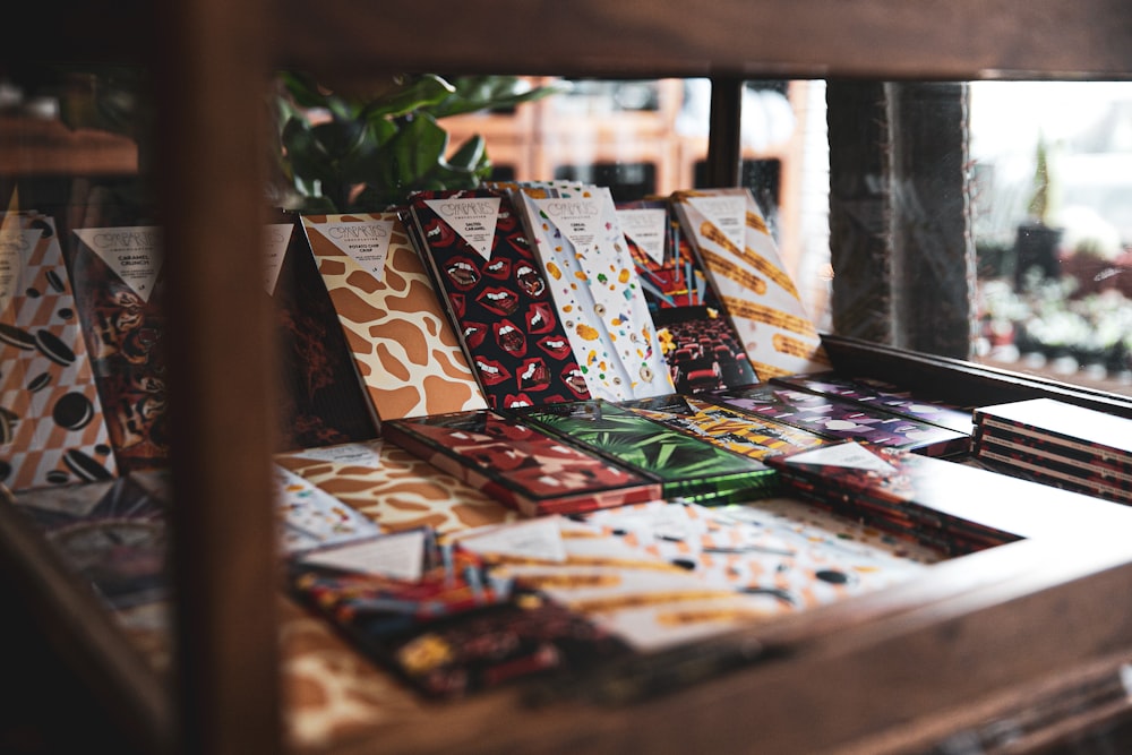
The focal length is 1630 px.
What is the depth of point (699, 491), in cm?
84.3
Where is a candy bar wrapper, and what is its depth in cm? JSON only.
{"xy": [770, 550], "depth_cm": 77.5}
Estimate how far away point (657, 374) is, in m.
1.037
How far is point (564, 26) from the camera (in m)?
0.627
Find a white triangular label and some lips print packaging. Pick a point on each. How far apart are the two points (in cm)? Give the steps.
White triangular label: at (378, 556), depth: about 72.3 cm
Lips print packaging: at (497, 298), depth: about 100.2 cm
Difference across the image: about 13.4 cm
Depth difference = 100.2 - 72.3 = 27.9 cm
Distance = sqrt(difference across the image^2 + depth difference^2) = sqrt(13.4^2 + 27.9^2) = 31.0 cm
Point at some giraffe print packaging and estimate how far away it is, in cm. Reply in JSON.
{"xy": [391, 317], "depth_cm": 97.7}
